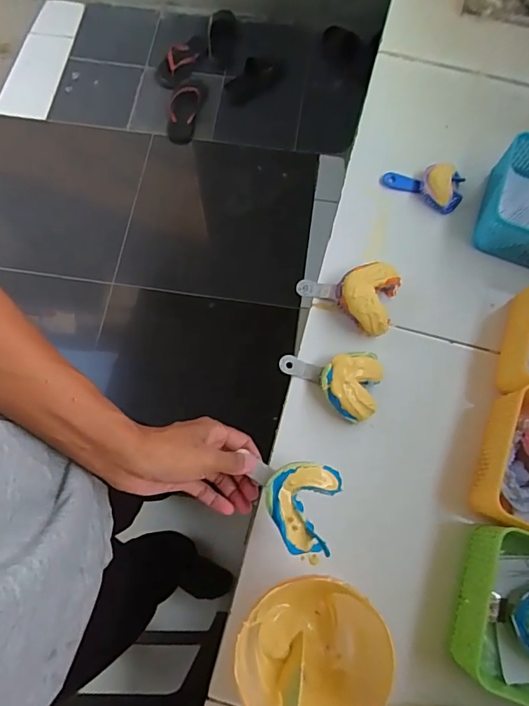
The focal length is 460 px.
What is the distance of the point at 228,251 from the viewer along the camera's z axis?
59.41 inches

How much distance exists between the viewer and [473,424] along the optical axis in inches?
19.41

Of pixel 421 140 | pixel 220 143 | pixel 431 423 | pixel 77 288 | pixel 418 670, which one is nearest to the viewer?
pixel 418 670

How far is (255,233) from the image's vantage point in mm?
1497

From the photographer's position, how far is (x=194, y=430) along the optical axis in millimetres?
409

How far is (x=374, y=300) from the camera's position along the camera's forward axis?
0.490 metres

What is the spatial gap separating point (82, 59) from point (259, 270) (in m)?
1.083

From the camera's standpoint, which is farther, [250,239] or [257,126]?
[257,126]

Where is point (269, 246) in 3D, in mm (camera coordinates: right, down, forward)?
(17, -341, 1467)

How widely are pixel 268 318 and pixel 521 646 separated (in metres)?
1.132

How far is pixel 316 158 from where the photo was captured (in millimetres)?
1551

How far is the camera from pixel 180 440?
1.279 ft

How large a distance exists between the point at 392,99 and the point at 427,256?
235mm

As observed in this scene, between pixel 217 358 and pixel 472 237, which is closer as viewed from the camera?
pixel 472 237

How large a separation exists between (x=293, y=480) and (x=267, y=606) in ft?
0.373

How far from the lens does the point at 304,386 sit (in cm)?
50.7

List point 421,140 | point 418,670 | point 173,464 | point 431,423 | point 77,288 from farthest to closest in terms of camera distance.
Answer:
1. point 77,288
2. point 421,140
3. point 431,423
4. point 418,670
5. point 173,464

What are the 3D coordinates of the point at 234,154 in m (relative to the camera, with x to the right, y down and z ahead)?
(-0.106, -0.693, 1.604)

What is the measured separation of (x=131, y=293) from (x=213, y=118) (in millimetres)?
702

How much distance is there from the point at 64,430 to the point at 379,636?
1.063 feet

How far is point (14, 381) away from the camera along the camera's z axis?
0.344 meters

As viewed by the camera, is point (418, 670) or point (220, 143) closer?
point (418, 670)

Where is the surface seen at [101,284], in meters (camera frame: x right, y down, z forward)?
(-0.514, -0.217, 1.444)
